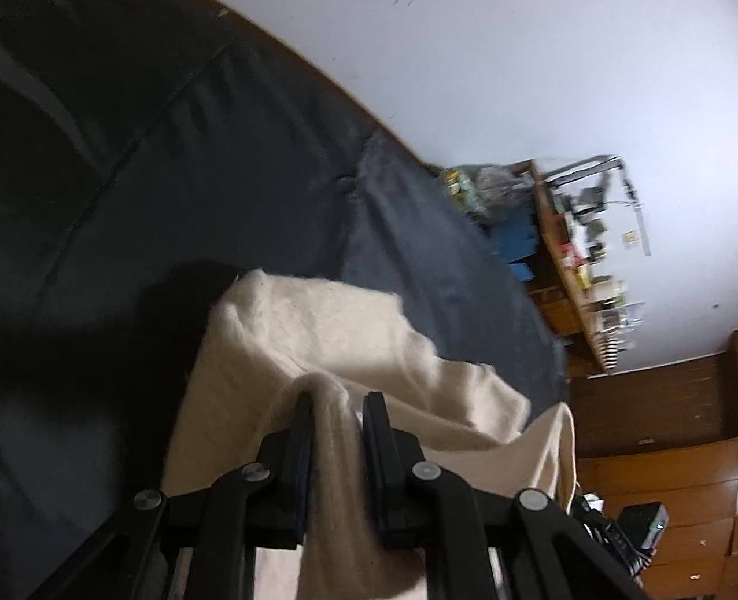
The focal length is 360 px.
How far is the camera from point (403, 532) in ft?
0.20

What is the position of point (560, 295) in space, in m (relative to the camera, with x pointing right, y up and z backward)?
(0.925, 0.028, -1.539)

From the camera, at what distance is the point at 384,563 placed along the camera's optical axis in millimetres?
71

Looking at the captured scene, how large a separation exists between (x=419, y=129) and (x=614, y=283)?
1744 millimetres

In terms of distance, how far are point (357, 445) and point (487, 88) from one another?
60.30 inches

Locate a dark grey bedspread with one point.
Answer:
[85,178]

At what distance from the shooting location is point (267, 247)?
0.20m

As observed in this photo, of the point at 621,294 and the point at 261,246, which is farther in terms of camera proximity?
the point at 621,294

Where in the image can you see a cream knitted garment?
[321, 335]

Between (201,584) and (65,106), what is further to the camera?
(65,106)

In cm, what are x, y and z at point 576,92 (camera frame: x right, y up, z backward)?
(89.1, 87.2, -112.3)

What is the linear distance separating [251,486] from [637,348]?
415.1 centimetres

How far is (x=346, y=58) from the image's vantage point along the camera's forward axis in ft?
3.86

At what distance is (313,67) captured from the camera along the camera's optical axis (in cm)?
122.4

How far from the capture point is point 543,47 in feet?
3.24

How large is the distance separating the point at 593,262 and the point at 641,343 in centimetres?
182.9

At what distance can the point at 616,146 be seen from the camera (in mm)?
1289

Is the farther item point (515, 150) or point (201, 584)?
point (515, 150)

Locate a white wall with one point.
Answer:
(519, 34)

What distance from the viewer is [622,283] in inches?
84.36

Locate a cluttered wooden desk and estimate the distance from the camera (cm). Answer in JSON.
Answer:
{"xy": [576, 264], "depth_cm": 157.4}
